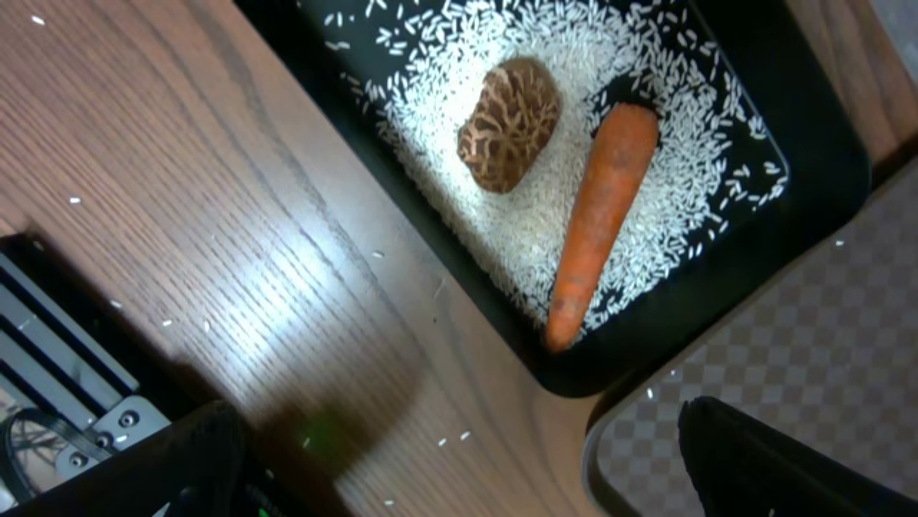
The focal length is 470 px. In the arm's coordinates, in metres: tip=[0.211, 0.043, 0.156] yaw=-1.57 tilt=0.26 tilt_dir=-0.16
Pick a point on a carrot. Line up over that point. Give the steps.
Carrot: pixel (628, 134)
Going straight down, the gripper lands at: (448, 262)
Gap right in the image ~ 0.085 m
Gap up in the image ~ 0.067 m
Image right, in the arm's axes = (cos(yaw), sin(yaw)) = (cos(-1.57), sin(-1.57)) = (0.001, -1.000)
Image up, in the arm's axes = (-sin(yaw), cos(yaw)) = (1.000, 0.001)
Move = gap right * image right + gap up * image up = 0.085 * (0.001, -1.000) + 0.067 * (1.000, 0.001) = (0.067, -0.085) m
New position = tip + move = (0.211, 0.043) + (0.067, -0.085) = (0.278, -0.042) m
Length of the move = sqrt(0.067**2 + (-0.085)**2) = 0.108 m
Lined up to begin with (within 0.02 m)? 0.108 >= 0.02, so no
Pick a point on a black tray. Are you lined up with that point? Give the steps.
Black tray: pixel (623, 351)
Going straight down, the gripper lands at: (448, 262)
Gap right in the image ~ 0.099 m
Gap up in the image ~ -0.050 m
Image right, in the arm's axes = (cos(yaw), sin(yaw)) = (cos(-1.57), sin(-1.57)) = (0.001, -1.000)
Image up, in the arm's axes = (-sin(yaw), cos(yaw)) = (1.000, 0.001)
Move = gap right * image right + gap up * image up = 0.099 * (0.001, -1.000) + (-0.050) * (1.000, 0.001) = (-0.050, -0.099) m
New position = tip + move = (0.211, 0.043) + (-0.050, -0.099) = (0.161, -0.056) m
Length of the move = sqrt((-0.050)**2 + (-0.099)**2) = 0.111 m
Lined up (within 0.02 m)? 0.111 >= 0.02, so no
